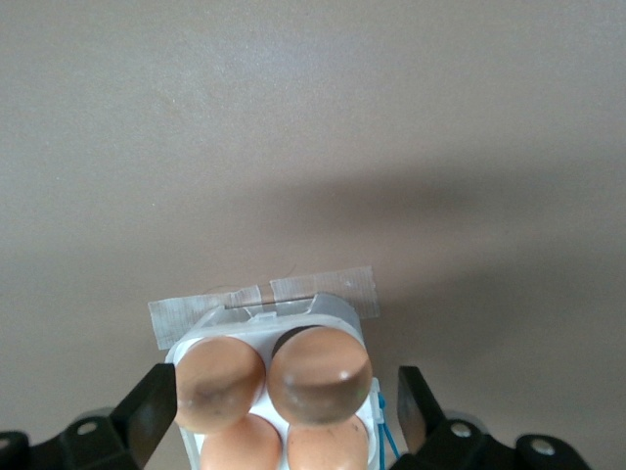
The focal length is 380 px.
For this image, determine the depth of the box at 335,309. ~20.0 centimeters
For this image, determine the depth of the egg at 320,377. ~15.9 centimeters
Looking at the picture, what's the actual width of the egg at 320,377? ~4.6 centimeters
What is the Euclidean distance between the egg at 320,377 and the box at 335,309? ~4.7 centimeters
